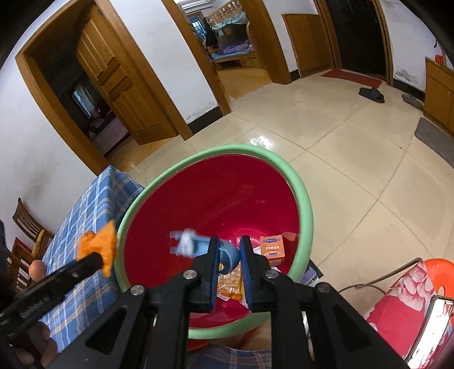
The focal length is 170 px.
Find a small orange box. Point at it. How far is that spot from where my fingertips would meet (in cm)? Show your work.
Where the fingertips would meet: at (229, 245), depth ≈ 12.9 cm
Small orange box: at (272, 247), depth ≈ 31.2 cm
Ahead = object depth - fingertip depth = 31.2 - 12.9 = 18.3 cm
Right of the fingertips ≈ 8.4 cm
Down from the fingertips ≈ 5.7 cm
Straight-line distance = √(ahead² + right² + down²) = √(18.3² + 8.4² + 5.7²) = 20.9 cm
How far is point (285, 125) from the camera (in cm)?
114.9
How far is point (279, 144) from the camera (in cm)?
104.5
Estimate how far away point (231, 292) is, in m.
0.309
